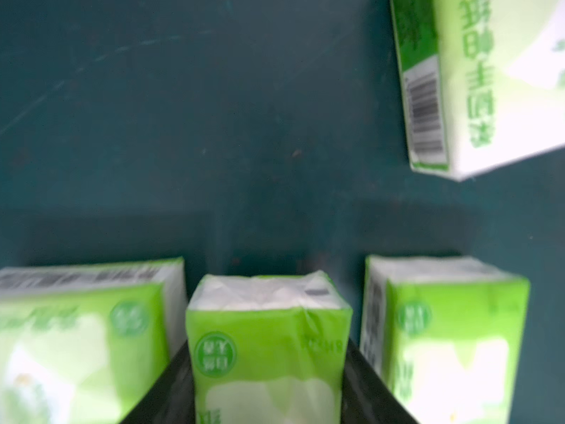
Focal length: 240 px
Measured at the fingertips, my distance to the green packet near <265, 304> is 3 cm.
